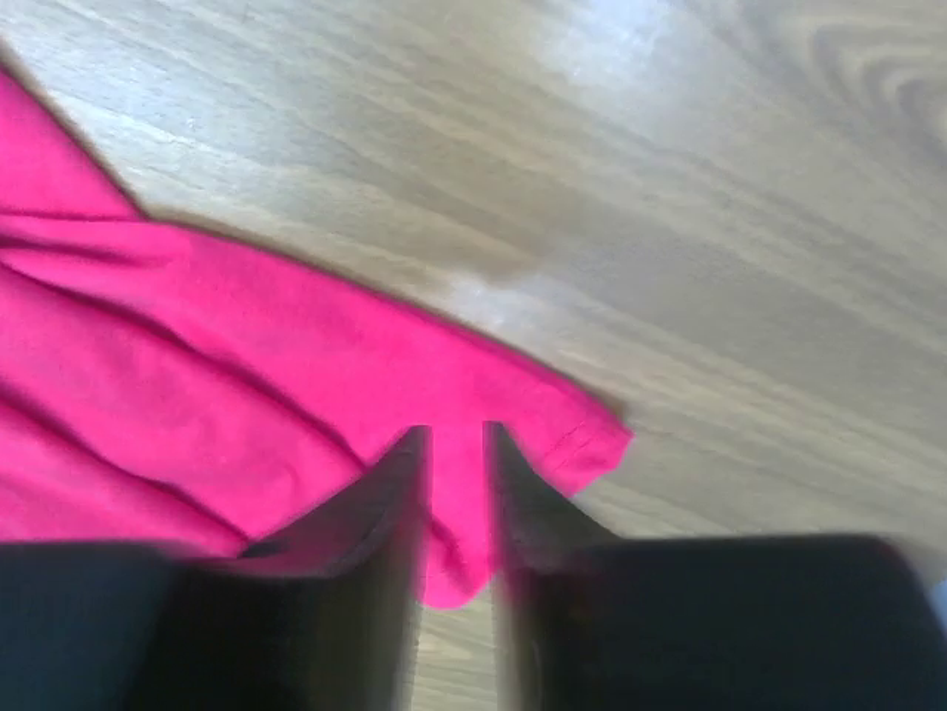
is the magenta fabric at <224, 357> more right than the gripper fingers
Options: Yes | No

No

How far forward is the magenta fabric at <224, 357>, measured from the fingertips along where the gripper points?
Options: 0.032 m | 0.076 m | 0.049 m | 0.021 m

0.049 m

